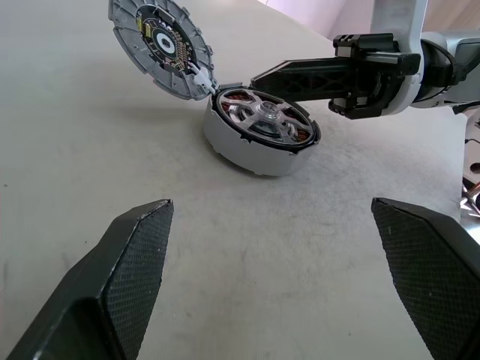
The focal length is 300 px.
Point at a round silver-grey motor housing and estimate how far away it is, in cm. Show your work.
Position in the image: (265, 134)
Opposite edges: (206, 113), (312, 152)
Span in pixels = sqrt((312 - 206)^2 + (152 - 113)^2) = 113 px
Physical span ≈ 8.2 cm
Depth = focal length * physical span / span in pixels = 300 * 8.2 / 113 = 21.8 cm
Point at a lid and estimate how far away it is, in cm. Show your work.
Position in the image: (155, 31)
Opposite edges: (135, 64), (194, 24)
Span in pixels = sqrt((194 - 135)^2 + (64 - 24)^2) = 71 px
Physical span ≈ 5.0 cm
Depth = focal length * physical span / span in pixels = 300 * 5.0 / 71 = 21.1 cm
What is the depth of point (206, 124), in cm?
21.4
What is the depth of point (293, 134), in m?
0.216
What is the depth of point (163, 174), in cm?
18.0
